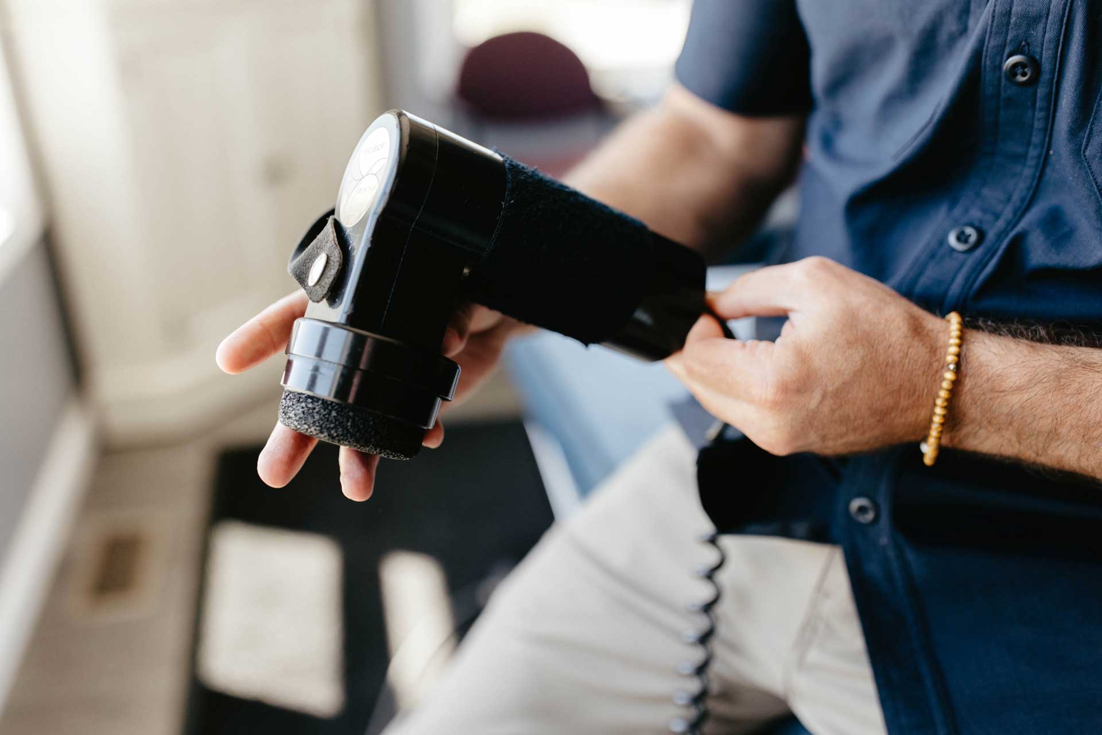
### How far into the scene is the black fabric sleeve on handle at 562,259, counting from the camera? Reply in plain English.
Approximately 51.6 cm.

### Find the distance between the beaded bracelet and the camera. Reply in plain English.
That's 51.5 cm.

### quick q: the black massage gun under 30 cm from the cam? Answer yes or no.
No

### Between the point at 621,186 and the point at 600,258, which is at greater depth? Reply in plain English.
The point at 621,186 is more distant.

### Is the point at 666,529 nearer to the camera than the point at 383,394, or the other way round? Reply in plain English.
It looks like the point at 383,394 is nearer.

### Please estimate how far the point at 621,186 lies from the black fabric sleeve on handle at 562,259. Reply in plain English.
Looks like 20.0 cm.

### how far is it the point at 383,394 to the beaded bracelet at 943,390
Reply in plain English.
roughly 23.9 cm

